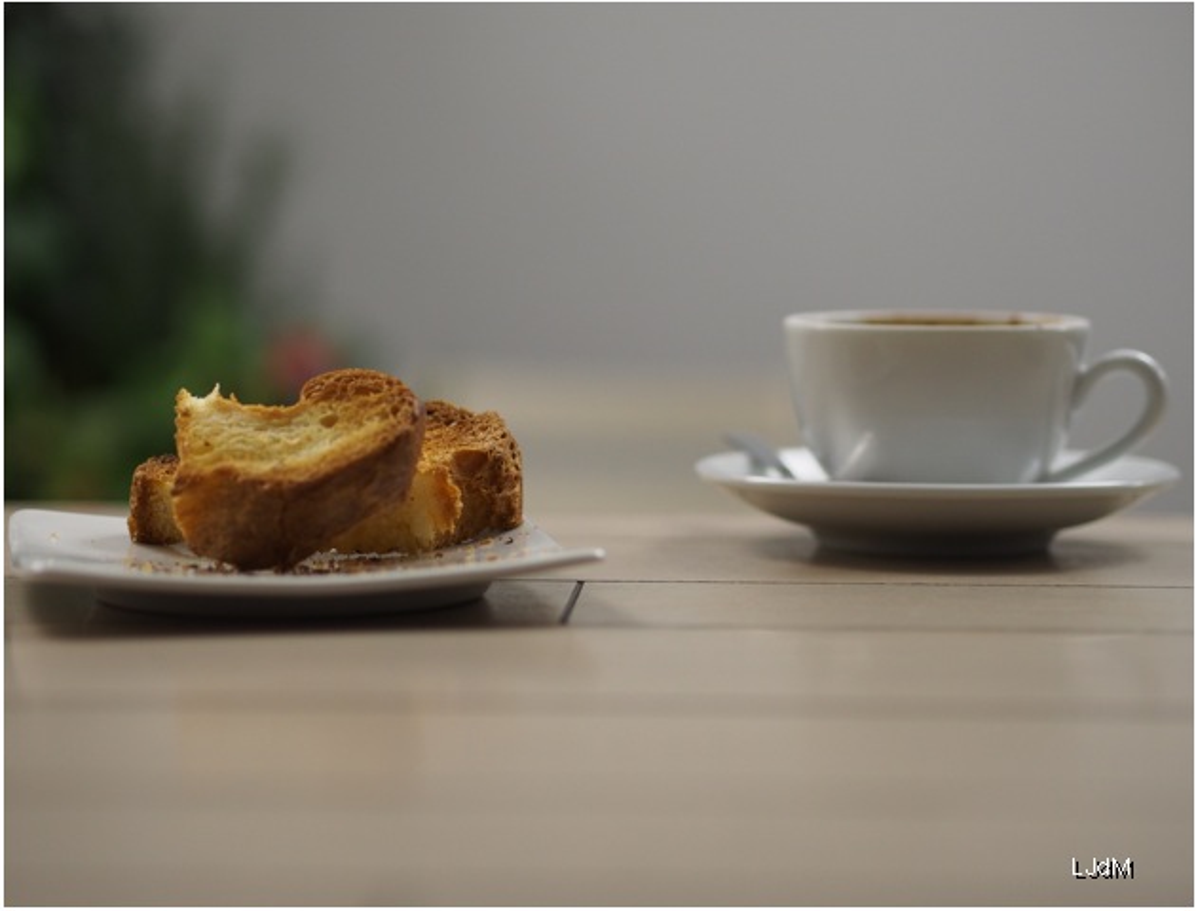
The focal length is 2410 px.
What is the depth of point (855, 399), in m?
0.764
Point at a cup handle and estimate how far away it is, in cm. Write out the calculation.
Position in the image: (1138, 427)
Opposite edges: (1071, 479), (1149, 355)
Apparent size = √((1149 − 1071)² + (479 − 355)²) = 146 px
Real size ≈ 4.8 cm
Distance = focal length × real size ÷ apparent size = 2410 × 4.8 ÷ 146 = 79.2 cm
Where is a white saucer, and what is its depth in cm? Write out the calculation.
Position in the image: (934, 505)
Opposite edges: (699, 475), (1166, 486)
Apparent size = √((1166 − 699)² + (486 − 475)²) = 467 px
Real size ≈ 14.2 cm
Distance = focal length × real size ÷ apparent size = 2410 × 14.2 ÷ 467 = 73.3 cm
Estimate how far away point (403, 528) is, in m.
0.662
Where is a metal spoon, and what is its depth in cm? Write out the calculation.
Position in the image: (758, 454)
Opposite edges: (728, 431), (792, 479)
Apparent size = √((792 − 728)² + (479 − 431)²) = 80 px
Real size ≈ 2.7 cm
Distance = focal length × real size ÷ apparent size = 2410 × 2.7 ÷ 80 = 81.3 cm
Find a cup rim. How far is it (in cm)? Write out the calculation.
Position in the image: (933, 316)
Opposite edges: (784, 319), (1088, 323)
Apparent size = √((1088 − 784)² + (323 − 319)²) = 304 px
Real size ≈ 10.1 cm
Distance = focal length × real size ÷ apparent size = 2410 × 10.1 ÷ 304 = 80.1 cm
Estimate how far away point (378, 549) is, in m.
0.663
